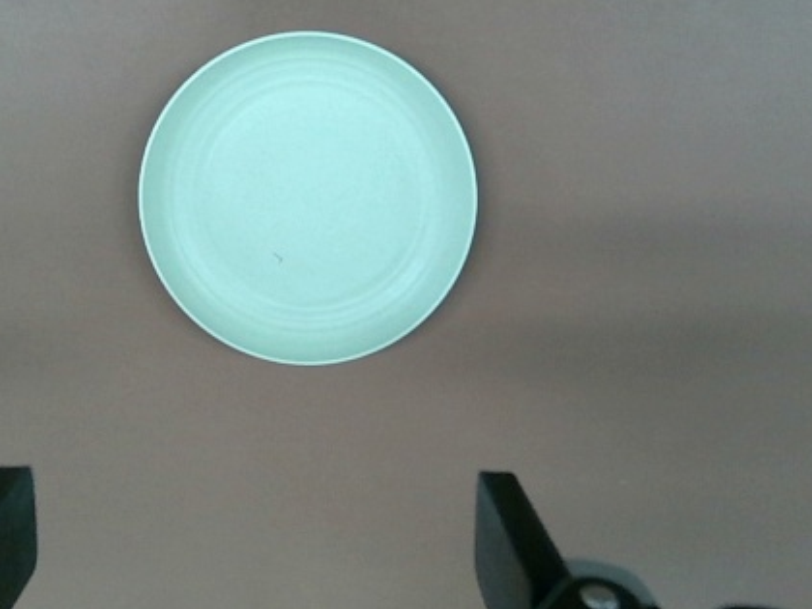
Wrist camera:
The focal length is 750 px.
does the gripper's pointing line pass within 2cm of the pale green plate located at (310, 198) no
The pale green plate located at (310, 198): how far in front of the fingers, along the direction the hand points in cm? 36.0cm
